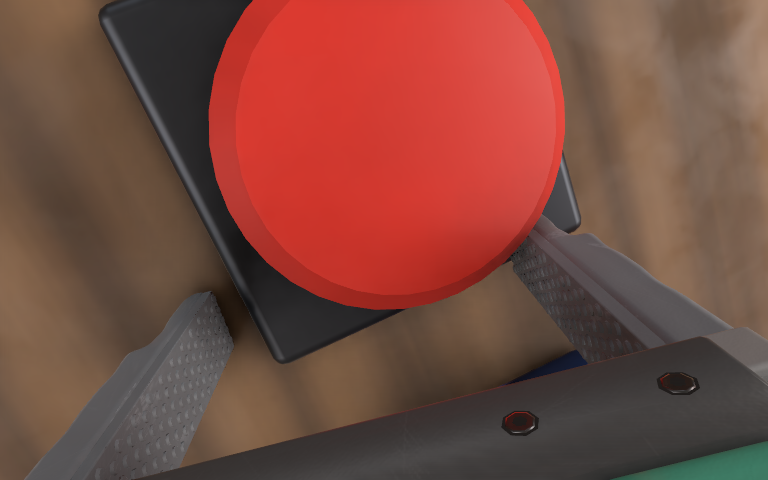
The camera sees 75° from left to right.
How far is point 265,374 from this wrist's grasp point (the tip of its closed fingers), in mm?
56

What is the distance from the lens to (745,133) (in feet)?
0.718

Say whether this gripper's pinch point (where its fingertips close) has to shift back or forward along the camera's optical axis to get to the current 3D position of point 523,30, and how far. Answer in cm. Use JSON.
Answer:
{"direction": "back", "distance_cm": 5.3}

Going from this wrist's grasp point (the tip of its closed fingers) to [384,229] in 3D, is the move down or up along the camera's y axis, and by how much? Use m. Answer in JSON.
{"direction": "up", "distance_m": 0.018}

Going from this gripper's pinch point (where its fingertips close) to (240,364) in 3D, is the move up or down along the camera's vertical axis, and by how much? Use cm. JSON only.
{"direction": "down", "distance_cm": 3.3}

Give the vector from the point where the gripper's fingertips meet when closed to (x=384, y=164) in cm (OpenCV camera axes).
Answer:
(0.7, -3.5, -5.5)

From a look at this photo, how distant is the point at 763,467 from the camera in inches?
1.97

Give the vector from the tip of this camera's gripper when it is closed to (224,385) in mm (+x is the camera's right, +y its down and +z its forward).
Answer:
(-55, 41, 10)

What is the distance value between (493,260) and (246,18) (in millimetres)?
92

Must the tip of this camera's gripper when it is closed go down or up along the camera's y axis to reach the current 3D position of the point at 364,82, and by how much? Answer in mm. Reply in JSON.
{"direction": "up", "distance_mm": 54}

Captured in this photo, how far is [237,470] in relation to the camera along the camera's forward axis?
0.071 meters

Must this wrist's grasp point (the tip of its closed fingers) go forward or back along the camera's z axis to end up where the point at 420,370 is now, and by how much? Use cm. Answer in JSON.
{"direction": "forward", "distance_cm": 2.7}

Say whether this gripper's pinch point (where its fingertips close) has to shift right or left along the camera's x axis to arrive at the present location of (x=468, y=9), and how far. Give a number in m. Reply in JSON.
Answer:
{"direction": "right", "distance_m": 0.028}

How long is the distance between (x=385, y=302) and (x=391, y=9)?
0.254ft

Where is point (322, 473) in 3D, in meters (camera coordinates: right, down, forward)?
(-0.008, 0.031, 0.066)

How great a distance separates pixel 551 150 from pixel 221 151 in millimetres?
89

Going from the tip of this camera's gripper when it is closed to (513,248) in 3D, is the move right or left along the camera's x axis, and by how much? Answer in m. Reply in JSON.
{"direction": "right", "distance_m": 0.046}

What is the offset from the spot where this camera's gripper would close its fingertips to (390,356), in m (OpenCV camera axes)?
(0.010, 0.033, 0.022)

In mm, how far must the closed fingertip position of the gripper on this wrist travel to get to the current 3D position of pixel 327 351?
37

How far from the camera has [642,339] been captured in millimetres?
93
